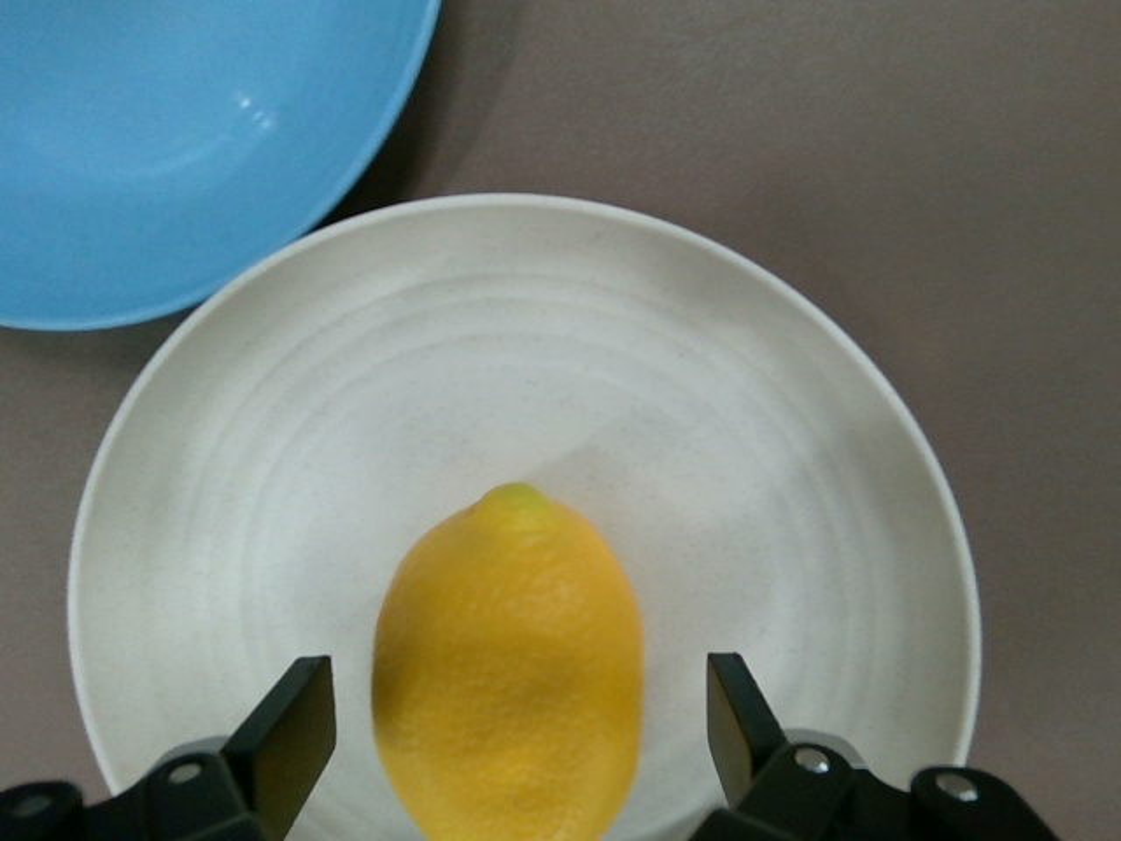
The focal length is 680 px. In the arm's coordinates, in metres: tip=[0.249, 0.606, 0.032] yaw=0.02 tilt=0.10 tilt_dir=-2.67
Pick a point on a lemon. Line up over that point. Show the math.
Lemon: at (508, 673)
Spot straight below the gripper: (520, 670)
Gap right in the image ≈ 0.002 m
Gap up in the image ≈ 0.013 m
Image right, in the arm's axes = (cos(yaw), sin(yaw)) = (cos(0.02), sin(0.02)) = (1.000, 0.020)
Image up, in the arm's axes = (-sin(yaw), cos(yaw)) = (-0.020, 1.000)
Move = gap right × image right + gap up × image up = 0.002 × (1.000, 0.020) + 0.013 × (-0.020, 1.000) = (0.002, 0.013) m
Goal = tip + move = (0.249, 0.606) + (0.002, 0.013) = (0.251, 0.619) m
Length of the move = √(0.002² + 0.013²) = 0.013 m
Lined up already (within 0.02 m)? 0.013 < 0.02, so yes
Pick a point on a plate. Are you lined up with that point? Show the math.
Plate: at (806, 475)
Spot straight below the gripper: (520, 670)
Gap right in the image ≈ 0.070 m
Gap up in the image ≈ 0.045 m
Image right, in the arm's axes = (cos(yaw), sin(yaw)) = (cos(0.02), sin(0.02)) = (1.000, 0.020)
Image up, in the arm's axes = (-sin(yaw), cos(yaw)) = (-0.020, 1.000)
Move = gap right × image right + gap up × image up = 0.070 × (1.000, 0.020) + 0.045 × (-0.020, 1.000) = (0.069, 0.046) m
Goal = tip + move = (0.249, 0.606) + (0.069, 0.046) = (0.318, 0.652) m
Length of the move = √(0.069² + 0.046²) = 0.083 m
Lined up (within 0.02 m)? 0.083 ≥ 0.02, so no
